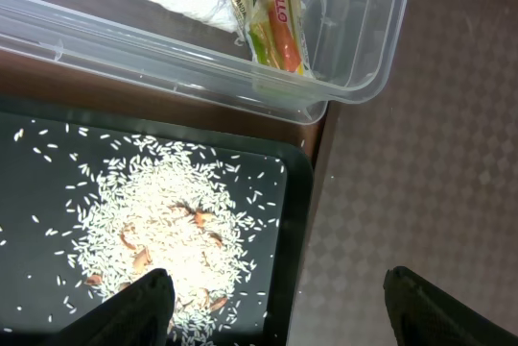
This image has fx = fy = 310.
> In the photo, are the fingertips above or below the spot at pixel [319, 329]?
above
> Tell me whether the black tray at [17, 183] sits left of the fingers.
yes
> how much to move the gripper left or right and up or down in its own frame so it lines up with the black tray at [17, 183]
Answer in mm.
left 186 millimetres; down 31 millimetres
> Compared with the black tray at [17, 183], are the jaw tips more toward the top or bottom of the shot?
bottom
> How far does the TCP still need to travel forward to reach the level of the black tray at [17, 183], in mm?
124 millimetres
